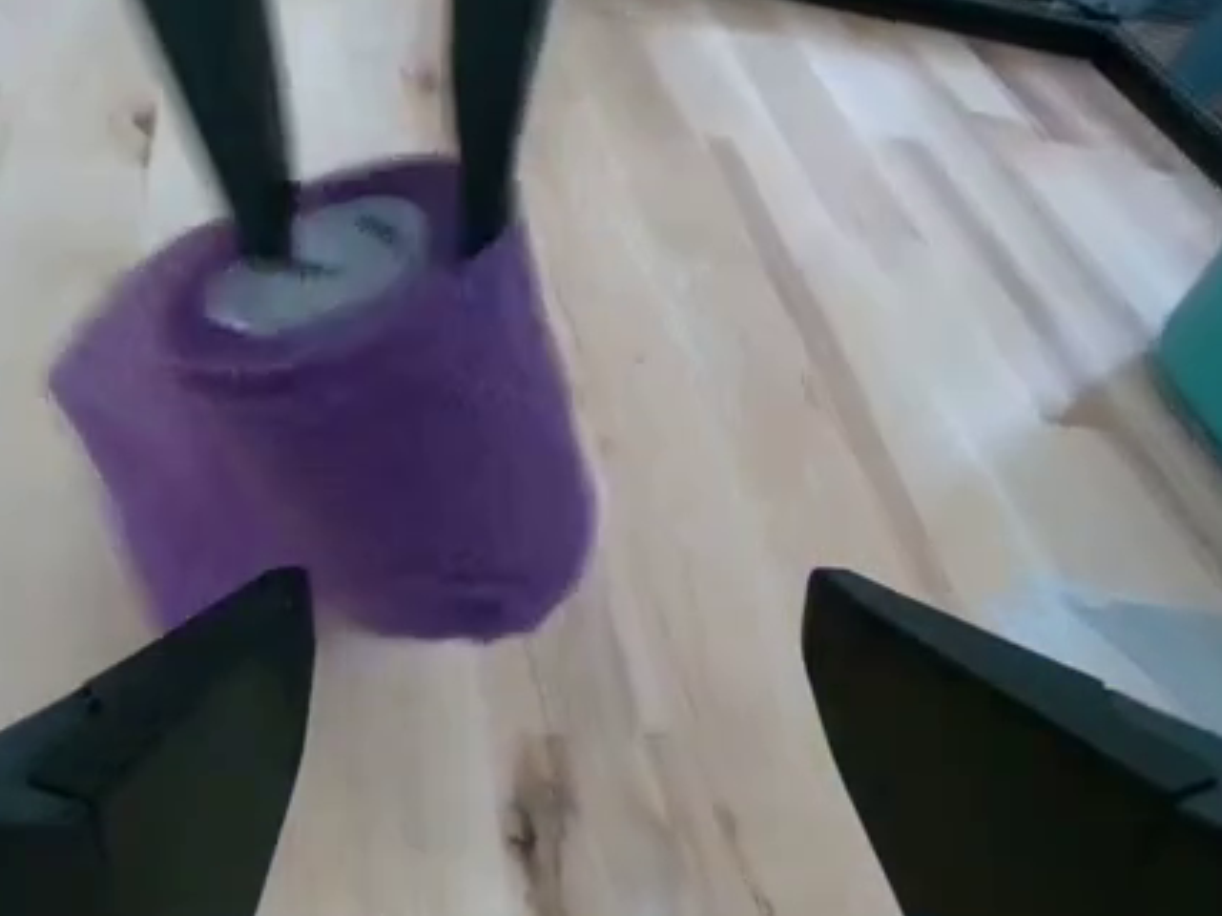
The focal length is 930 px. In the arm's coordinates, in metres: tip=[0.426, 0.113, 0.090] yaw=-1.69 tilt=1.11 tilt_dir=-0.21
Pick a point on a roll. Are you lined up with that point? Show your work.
Roll: at (347, 447)
Where the gripper would land if it went straight down: (441, 882)
Error right in the image ~ -0.029 m
Error up in the image ~ 0.013 m
Image right, in the arm's axes = (cos(yaw), sin(yaw)) = (cos(-1.69), sin(-1.69)) = (-0.119, -0.993)
Image up, in the arm's axes = (-sin(yaw), cos(yaw)) = (0.993, -0.119)
Move = error right * image right + error up * image up = -0.029 * (-0.119, -0.993) + 0.013 * (0.993, -0.119) = (0.016, 0.027) m
Target = tip + move = (0.426, 0.113) + (0.016, 0.027) = (0.442, 0.140) m
Distance to move = sqrt(0.016**2 + 0.027**2) = 0.031 m
Lined up (within 0.02 m)? 0.031 >= 0.02, so no
